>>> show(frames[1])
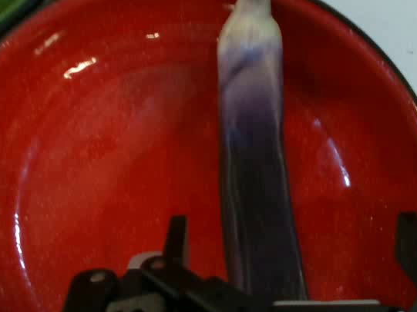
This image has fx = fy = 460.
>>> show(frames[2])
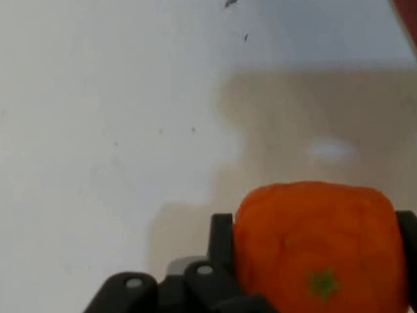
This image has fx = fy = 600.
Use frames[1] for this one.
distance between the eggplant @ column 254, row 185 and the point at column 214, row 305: 10.6 cm
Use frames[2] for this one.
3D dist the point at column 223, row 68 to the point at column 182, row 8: 3.5 cm
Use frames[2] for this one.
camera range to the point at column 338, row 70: 25.0 cm
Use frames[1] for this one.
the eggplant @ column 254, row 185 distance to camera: 20.9 cm
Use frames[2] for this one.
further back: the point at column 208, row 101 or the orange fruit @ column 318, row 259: the point at column 208, row 101
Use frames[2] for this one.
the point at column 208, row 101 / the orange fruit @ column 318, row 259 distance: 13.0 cm
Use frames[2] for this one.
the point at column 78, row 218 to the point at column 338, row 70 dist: 14.3 cm
